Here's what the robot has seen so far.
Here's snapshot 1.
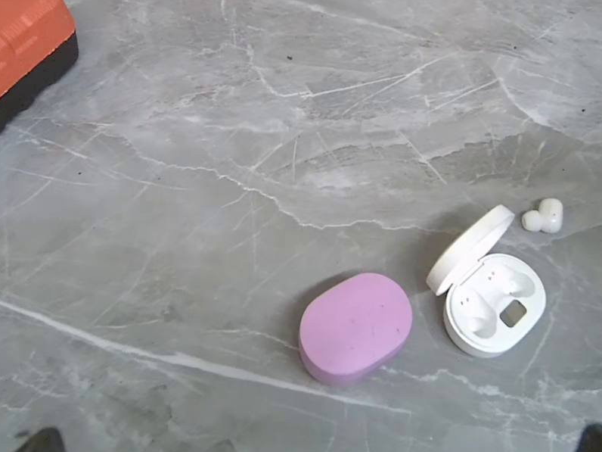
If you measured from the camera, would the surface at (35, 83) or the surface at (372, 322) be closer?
Should be the surface at (372, 322).
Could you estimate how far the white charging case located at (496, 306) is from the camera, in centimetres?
I'd estimate 26.9 centimeters.
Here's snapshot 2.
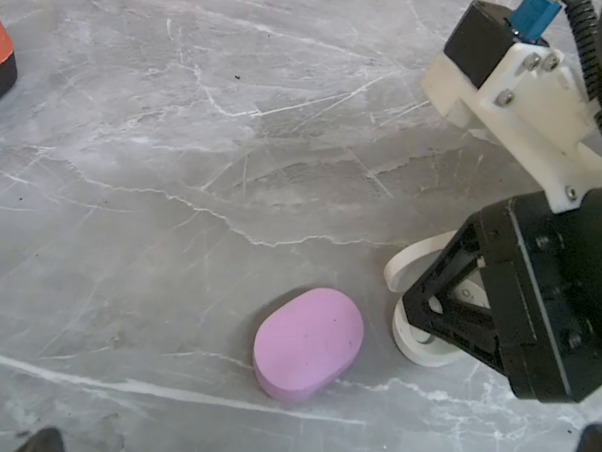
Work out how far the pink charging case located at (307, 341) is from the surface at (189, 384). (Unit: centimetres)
It comes to 6.4 centimeters.
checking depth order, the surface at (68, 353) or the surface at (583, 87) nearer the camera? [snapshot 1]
The surface at (68, 353).
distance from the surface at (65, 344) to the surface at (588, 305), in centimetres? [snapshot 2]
Just about 24.4 centimeters.
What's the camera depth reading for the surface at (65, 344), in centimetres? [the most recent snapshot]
The camera is 27.4 centimeters from the surface at (65, 344).
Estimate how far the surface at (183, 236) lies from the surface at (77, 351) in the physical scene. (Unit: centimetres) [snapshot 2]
roughly 8.0 centimeters
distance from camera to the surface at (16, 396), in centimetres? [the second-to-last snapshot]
I'd estimate 25.9 centimeters.
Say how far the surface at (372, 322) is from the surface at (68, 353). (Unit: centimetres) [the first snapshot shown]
I get 15.4 centimeters.
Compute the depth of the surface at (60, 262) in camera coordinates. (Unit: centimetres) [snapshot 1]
It's roughly 29.5 centimeters from the lens.
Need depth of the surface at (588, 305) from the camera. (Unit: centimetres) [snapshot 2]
Approximately 17.7 centimeters.
